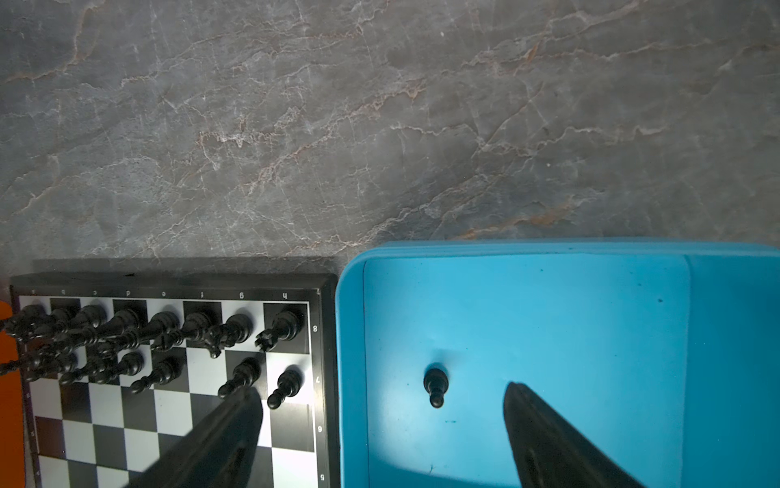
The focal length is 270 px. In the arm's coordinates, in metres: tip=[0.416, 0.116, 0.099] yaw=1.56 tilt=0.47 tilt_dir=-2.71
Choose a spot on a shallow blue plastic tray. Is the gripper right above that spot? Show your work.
Shallow blue plastic tray: at (638, 331)
Spot straight below the gripper: (406, 319)
Gap right in the picture ≈ 0.130 m
Gap up in the picture ≈ 0.000 m
Picture right, in the arm's axes = (cos(yaw), sin(yaw)) = (cos(1.56), sin(1.56)) = (0.011, 1.000)
Picture up, in the arm's axes = (-sin(yaw), cos(yaw)) = (-1.000, 0.011)
Move = gap right · picture right + gap up · picture up = 0.130 · (0.011, 1.000) + 0.000 · (-1.000, 0.011) = (0.001, 0.130) m
Target = tip + move = (0.416, 0.116) + (0.001, 0.130) = (0.417, 0.246) m
Length of the move = √(0.001² + 0.130²) = 0.130 m
Lined up (within 0.02 m)? 0.130 ≥ 0.02, so no
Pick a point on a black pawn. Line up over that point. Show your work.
Black pawn: at (291, 380)
Spot straight below the gripper: (406, 319)
Gap right in the picture ≈ -0.071 m
Gap up in the picture ≈ -0.035 m
Picture right, in the arm's axes = (cos(yaw), sin(yaw)) = (cos(1.56), sin(1.56)) = (0.011, 1.000)
Picture up, in the arm's axes = (-sin(yaw), cos(yaw)) = (-1.000, 0.011)
Move = gap right · picture right + gap up · picture up = -0.071 · (0.011, 1.000) + (-0.035) · (-1.000, 0.011) = (0.034, -0.071) m
Target = tip + move = (0.416, 0.116) + (0.034, -0.071) = (0.450, 0.045) m
Length of the move = √(0.034² + (-0.071)²) = 0.079 m
Lined up before moving (within 0.02 m)? 0.079 ≥ 0.02, so no
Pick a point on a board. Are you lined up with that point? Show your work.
Board: at (101, 431)
Spot straight below the gripper: (406, 319)
Gap right in the picture ≈ -0.238 m
Gap up in the picture ≈ -0.093 m
Picture right, in the arm's axes = (cos(yaw), sin(yaw)) = (cos(1.56), sin(1.56)) = (0.011, 1.000)
Picture up, in the arm's axes = (-sin(yaw), cos(yaw)) = (-1.000, 0.011)
Move = gap right · picture right + gap up · picture up = -0.238 · (0.011, 1.000) + (-0.093) · (-1.000, 0.011) = (0.090, -0.239) m
Target = tip + move = (0.416, 0.116) + (0.090, -0.239) = (0.506, -0.123) m
Length of the move = √(0.090² + (-0.239)²) = 0.255 m
Lined up (within 0.02 m)? 0.255 ≥ 0.02, so no
